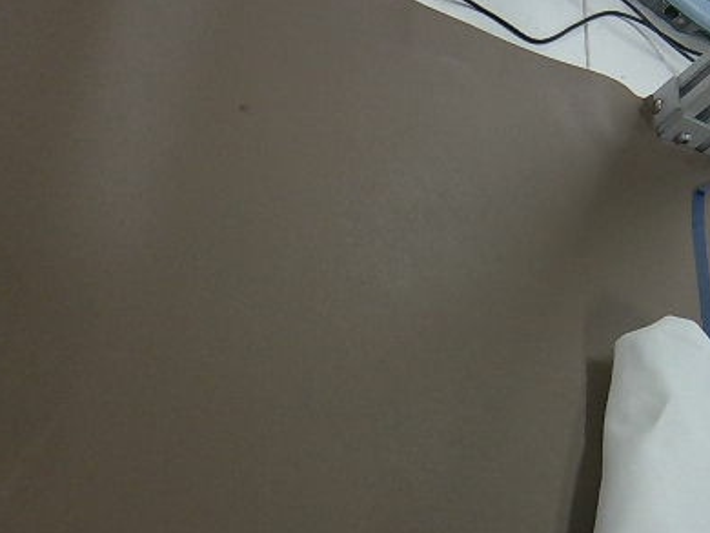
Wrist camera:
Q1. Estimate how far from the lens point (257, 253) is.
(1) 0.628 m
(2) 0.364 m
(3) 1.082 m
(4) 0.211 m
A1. 2

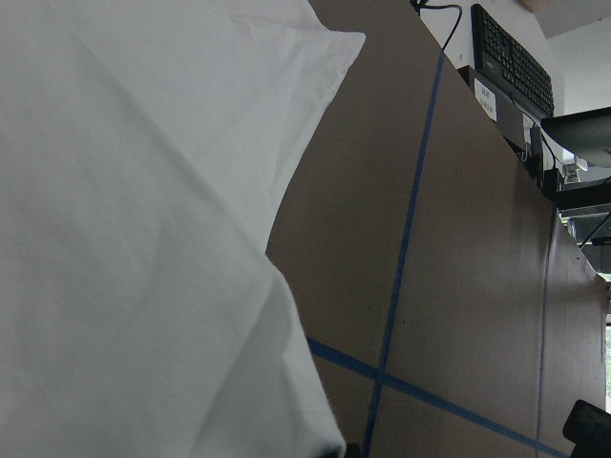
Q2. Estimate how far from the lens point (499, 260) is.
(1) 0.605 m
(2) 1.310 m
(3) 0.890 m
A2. 1

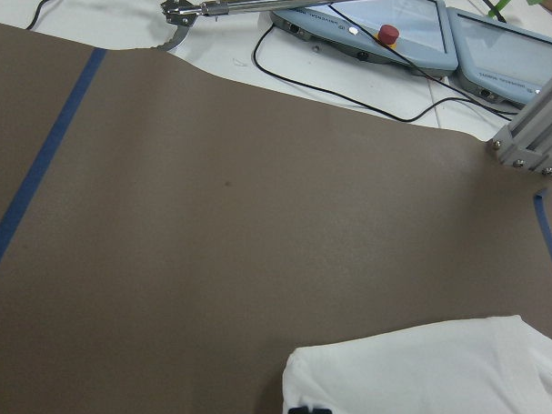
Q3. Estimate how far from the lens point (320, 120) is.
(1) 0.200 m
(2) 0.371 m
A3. 2

